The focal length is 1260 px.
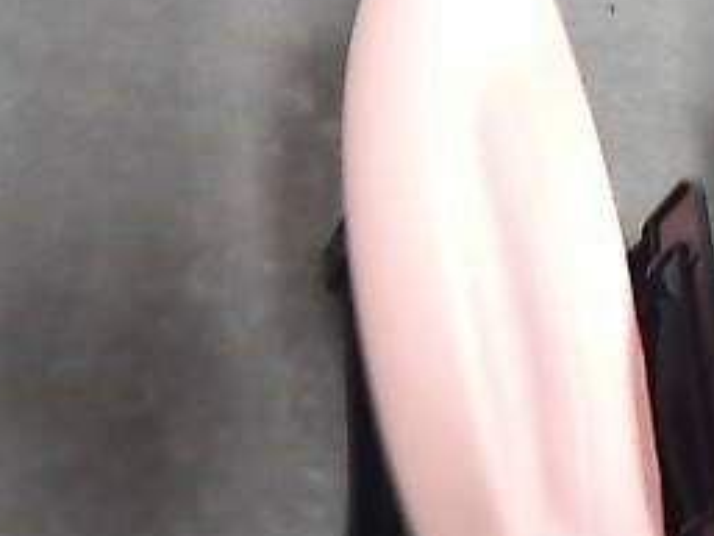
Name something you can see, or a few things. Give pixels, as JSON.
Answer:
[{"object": "pink plate", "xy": [495, 315]}]

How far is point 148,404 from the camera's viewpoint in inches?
14.01

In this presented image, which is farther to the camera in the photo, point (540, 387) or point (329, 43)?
point (329, 43)

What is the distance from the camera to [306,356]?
374mm

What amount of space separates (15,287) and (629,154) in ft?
0.687

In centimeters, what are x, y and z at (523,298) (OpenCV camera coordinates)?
(4.3, 0.8, 32.6)

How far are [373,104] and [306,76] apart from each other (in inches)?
7.76

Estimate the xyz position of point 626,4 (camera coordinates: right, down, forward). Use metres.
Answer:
(0.100, -0.098, 0.468)

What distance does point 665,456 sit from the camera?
0.358 meters

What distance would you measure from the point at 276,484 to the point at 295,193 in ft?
0.311

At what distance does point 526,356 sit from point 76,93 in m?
0.164

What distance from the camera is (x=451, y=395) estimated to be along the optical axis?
20.6 centimetres

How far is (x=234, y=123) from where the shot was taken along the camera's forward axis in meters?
0.403

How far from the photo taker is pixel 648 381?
37.2cm

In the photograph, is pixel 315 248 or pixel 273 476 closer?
pixel 273 476

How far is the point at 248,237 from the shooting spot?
1.269ft

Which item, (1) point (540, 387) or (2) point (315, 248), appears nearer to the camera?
(1) point (540, 387)

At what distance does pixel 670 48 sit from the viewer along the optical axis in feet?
1.523
